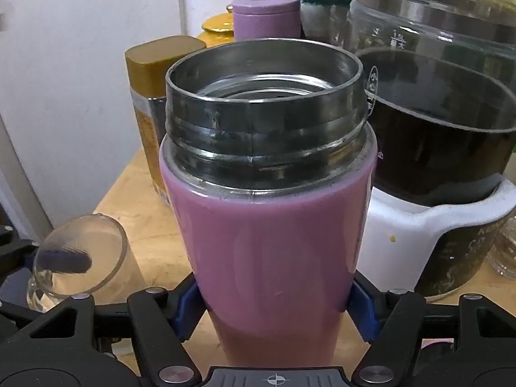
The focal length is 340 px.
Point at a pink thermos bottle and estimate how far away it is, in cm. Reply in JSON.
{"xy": [267, 151], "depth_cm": 6.1}
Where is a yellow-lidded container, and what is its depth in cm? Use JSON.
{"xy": [148, 60], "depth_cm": 23.0}
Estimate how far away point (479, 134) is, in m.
0.16
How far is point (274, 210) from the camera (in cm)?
6.5
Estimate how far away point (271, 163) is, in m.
0.06
